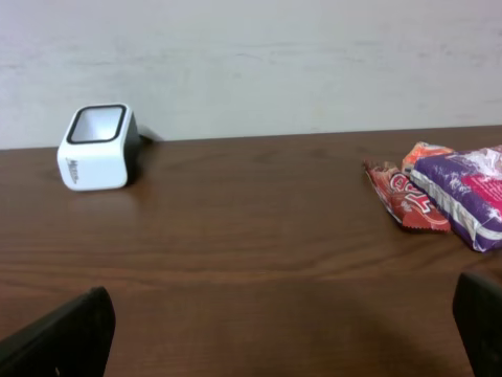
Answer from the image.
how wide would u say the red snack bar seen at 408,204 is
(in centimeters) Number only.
4.0
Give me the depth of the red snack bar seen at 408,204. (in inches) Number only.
14.6
